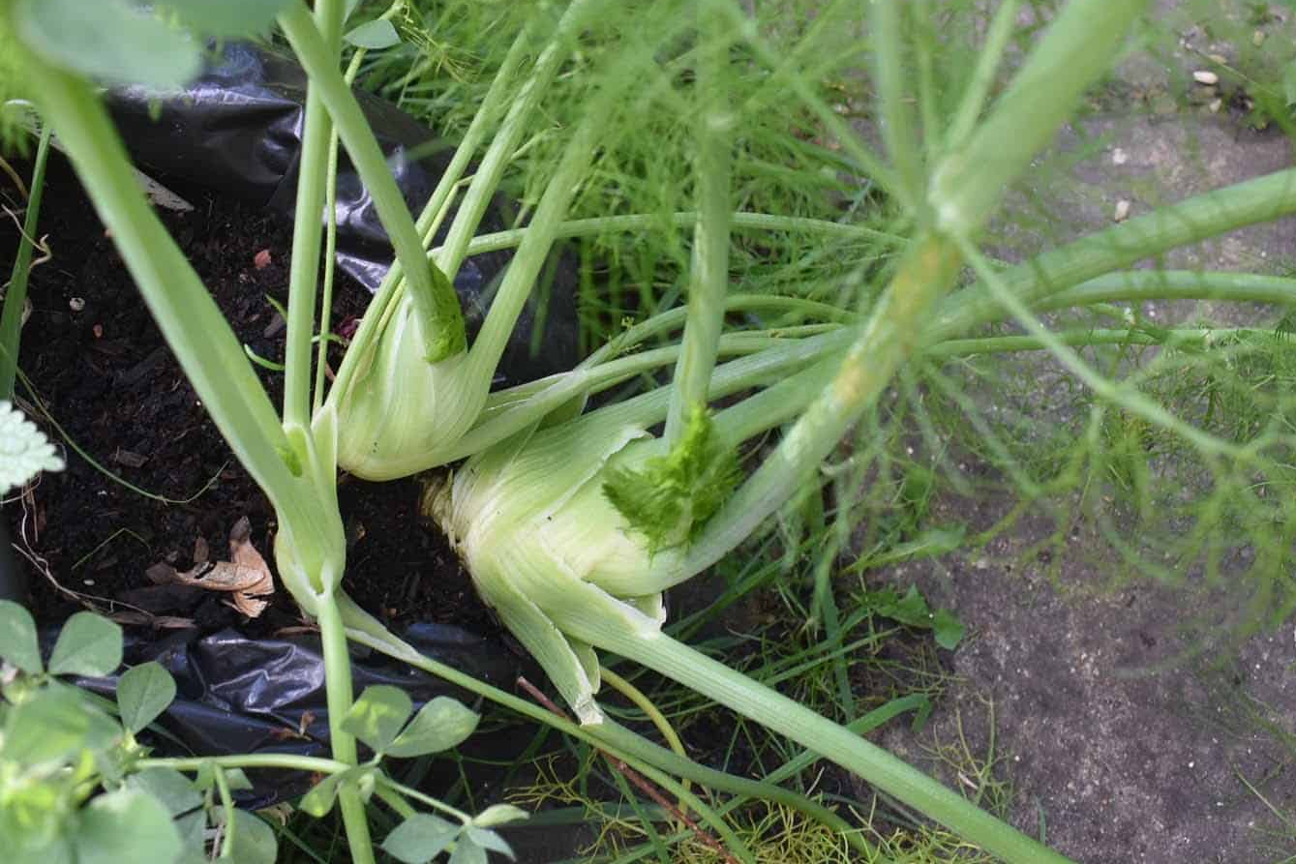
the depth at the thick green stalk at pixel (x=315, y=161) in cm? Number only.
80.4
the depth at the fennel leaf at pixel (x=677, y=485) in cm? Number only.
79.3
